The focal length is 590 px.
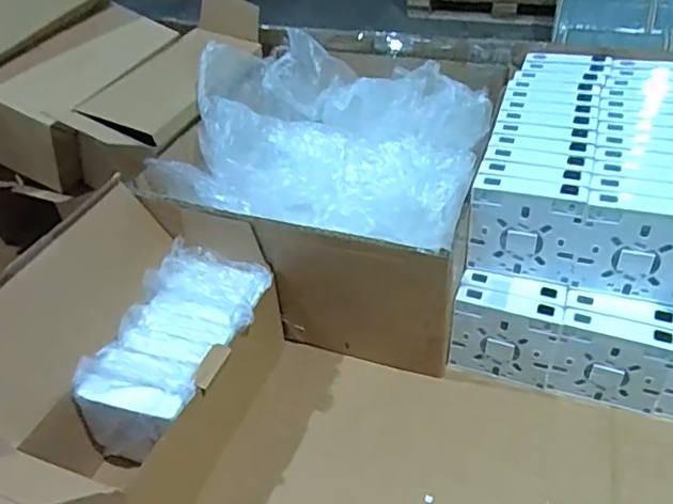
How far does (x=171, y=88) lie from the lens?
0.715 metres

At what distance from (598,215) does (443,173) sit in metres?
0.130

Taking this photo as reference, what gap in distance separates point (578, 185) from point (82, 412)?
1.368 ft

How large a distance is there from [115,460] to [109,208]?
21.4 cm

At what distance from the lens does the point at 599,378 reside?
0.496 m

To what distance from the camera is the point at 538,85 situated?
58.5 cm

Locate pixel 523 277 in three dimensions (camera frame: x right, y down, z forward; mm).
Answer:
(162, 22, 513)

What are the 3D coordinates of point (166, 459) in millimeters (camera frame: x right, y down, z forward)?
(-134, 164, 467)

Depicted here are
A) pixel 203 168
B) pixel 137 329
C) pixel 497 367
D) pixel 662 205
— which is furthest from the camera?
pixel 203 168

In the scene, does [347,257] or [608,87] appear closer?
[347,257]

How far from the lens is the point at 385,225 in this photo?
504 mm

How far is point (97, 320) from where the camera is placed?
0.550 metres

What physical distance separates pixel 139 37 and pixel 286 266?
37.1 centimetres

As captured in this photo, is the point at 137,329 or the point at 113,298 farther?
the point at 113,298

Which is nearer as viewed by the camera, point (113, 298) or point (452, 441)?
point (452, 441)

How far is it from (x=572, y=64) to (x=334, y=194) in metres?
0.292

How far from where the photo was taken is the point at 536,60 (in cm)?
62.9

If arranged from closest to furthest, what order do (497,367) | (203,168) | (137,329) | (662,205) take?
(662,205) < (137,329) < (497,367) < (203,168)

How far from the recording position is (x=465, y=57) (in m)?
0.669

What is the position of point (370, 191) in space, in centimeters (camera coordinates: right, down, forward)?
(3.0, -5.4, 53.4)

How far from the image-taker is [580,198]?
0.453m

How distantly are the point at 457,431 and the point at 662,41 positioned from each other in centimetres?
229.4

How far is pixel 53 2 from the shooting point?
2.194ft
